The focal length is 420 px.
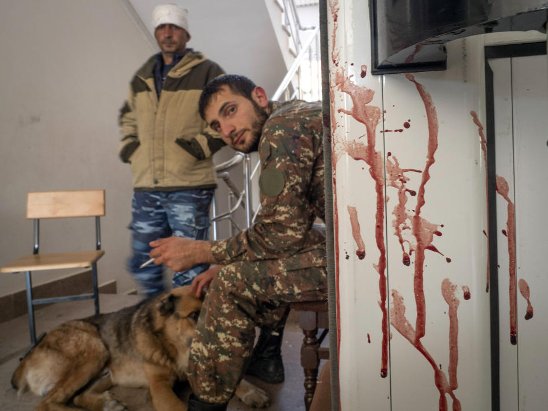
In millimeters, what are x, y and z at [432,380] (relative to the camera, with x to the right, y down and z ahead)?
(204, 225, 536)

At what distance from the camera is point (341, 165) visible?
21.3 inches

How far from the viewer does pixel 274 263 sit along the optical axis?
1098mm

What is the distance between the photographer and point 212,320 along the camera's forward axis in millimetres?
1053

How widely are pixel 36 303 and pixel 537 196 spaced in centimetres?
212

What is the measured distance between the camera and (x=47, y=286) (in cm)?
279

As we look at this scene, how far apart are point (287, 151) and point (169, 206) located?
3.48 ft

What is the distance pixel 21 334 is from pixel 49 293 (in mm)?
534

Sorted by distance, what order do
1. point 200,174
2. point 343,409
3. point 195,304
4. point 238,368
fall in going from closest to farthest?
point 343,409, point 238,368, point 195,304, point 200,174

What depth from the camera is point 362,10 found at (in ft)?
1.68

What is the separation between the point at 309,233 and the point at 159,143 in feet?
3.91

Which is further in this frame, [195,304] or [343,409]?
[195,304]

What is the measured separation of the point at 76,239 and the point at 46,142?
0.72 meters

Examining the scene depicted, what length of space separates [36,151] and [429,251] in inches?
113

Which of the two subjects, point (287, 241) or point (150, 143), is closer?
point (287, 241)

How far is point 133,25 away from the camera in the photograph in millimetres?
3656

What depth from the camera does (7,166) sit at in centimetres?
254

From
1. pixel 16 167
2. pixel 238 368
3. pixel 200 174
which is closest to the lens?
pixel 238 368

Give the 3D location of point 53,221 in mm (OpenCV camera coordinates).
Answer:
(-1517, 113, 2869)

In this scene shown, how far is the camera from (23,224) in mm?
2660

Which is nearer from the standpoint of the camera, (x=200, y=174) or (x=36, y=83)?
(x=200, y=174)

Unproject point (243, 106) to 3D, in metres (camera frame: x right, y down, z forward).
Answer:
(-0.10, -0.32, 1.34)

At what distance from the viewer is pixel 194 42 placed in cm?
356
